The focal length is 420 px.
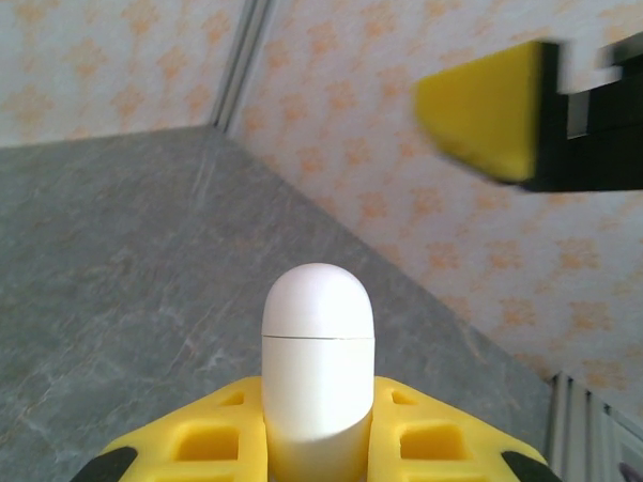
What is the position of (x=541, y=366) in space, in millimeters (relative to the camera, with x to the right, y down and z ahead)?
(342, 195, 654)

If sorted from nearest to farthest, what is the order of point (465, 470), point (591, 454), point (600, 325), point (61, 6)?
point (465, 470), point (61, 6), point (591, 454), point (600, 325)

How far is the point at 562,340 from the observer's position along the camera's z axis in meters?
0.628

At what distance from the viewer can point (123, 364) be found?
351mm

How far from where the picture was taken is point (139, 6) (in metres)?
0.555

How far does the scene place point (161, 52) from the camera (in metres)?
0.624

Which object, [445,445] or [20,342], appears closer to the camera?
[445,445]

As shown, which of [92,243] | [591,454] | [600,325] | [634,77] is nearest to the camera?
[634,77]

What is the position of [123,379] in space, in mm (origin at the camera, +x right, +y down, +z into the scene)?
(-164, 115, 341)

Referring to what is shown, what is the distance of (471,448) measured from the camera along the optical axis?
0.068m

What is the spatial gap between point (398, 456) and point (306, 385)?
0.018m

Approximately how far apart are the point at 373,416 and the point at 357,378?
1.1 centimetres

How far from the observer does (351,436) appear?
0.071 m

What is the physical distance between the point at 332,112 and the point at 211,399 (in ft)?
2.214

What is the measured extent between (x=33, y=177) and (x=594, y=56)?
2.231ft

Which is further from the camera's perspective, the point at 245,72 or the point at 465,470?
the point at 245,72

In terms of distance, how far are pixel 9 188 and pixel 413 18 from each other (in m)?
0.559

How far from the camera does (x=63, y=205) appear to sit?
0.461m

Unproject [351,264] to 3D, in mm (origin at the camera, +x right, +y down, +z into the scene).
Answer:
(44, 35, 618)

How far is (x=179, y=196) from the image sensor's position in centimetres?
56.7

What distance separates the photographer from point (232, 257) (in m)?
0.518

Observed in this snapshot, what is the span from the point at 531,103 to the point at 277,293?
0.151m

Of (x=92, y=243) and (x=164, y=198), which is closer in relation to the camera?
(x=92, y=243)
